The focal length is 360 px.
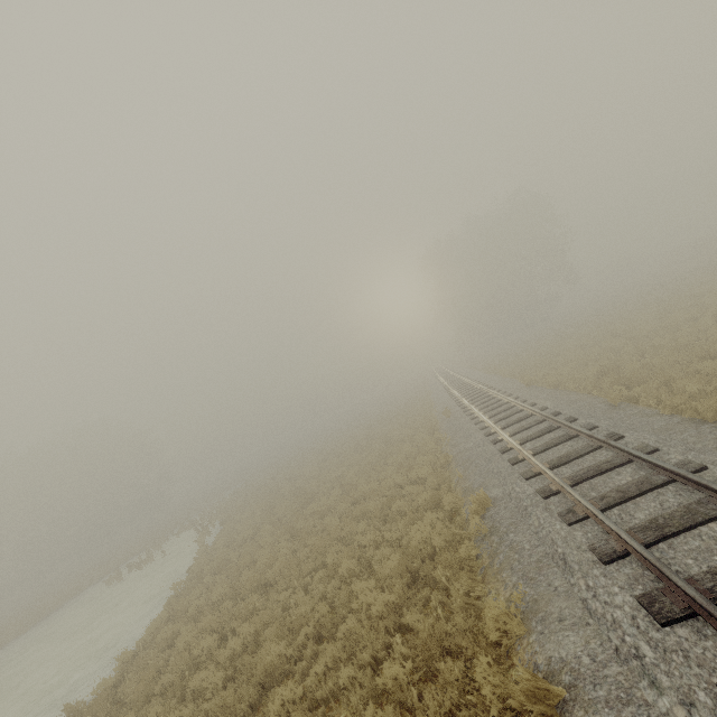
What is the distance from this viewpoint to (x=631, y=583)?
475 centimetres

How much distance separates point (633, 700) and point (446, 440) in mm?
13523

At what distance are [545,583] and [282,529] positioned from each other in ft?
44.0

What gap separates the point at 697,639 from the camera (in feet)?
12.3

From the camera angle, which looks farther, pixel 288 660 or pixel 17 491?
pixel 17 491

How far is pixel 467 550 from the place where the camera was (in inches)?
302

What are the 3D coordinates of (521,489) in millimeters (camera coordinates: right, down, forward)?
(3922, 3140, 8625)

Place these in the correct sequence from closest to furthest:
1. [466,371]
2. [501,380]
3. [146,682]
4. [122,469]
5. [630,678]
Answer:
[630,678], [146,682], [501,380], [466,371], [122,469]

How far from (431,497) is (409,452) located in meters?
7.11

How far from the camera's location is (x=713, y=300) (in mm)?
17656

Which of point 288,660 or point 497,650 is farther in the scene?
point 288,660

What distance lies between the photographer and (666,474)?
639 centimetres

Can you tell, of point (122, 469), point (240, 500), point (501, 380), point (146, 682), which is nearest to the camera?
point (146, 682)

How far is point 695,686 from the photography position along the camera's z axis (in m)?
3.39

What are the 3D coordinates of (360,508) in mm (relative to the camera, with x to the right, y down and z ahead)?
(62, 5518, 13227)

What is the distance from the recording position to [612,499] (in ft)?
21.3

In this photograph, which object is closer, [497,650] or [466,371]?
[497,650]

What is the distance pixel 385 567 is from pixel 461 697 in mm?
3940

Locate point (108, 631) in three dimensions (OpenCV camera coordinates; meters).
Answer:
(-12.09, 13.17, 17.31)

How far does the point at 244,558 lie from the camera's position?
14109 mm
